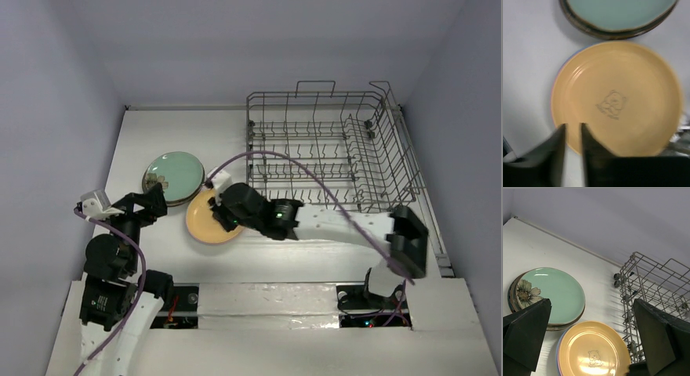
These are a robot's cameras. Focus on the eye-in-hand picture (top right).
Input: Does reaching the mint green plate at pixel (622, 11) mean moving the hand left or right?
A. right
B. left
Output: A.
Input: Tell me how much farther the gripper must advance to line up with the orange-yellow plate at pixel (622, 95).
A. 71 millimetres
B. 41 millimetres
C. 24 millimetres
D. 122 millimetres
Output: D.
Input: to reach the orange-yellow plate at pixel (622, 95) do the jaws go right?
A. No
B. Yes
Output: B.
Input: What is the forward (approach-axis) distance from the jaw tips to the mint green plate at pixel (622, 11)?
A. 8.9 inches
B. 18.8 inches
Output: A.
